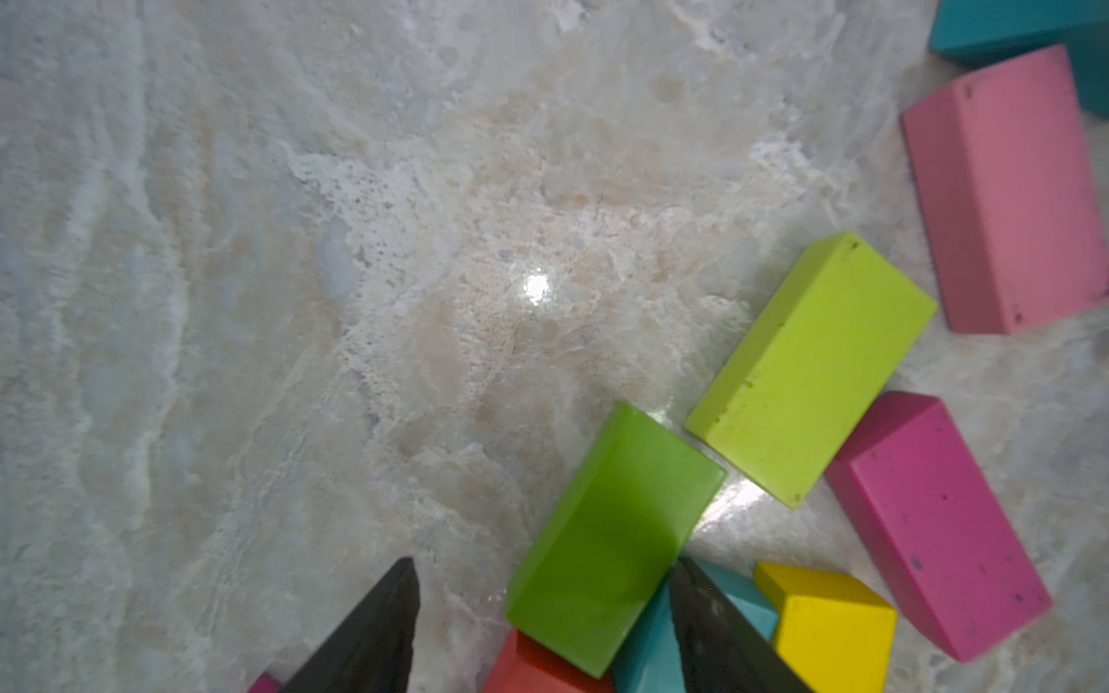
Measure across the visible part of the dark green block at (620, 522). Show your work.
True size ≈ 6.1 cm
Edges: (545, 645), (675, 435)
Size in pixels = √((675 - 545)² + (645 - 435)²) = 247 px
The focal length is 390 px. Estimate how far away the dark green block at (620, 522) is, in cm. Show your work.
Depth = focal length · true size / size in pixels = 390 · 6.1 / 247 = 9.6 cm
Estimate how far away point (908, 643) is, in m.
0.12
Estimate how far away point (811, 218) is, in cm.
10.8
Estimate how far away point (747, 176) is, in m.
0.11
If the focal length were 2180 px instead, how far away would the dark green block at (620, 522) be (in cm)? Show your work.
Depth = focal length · true size / size in pixels = 2180 · 6.1 / 247 = 53.8 cm
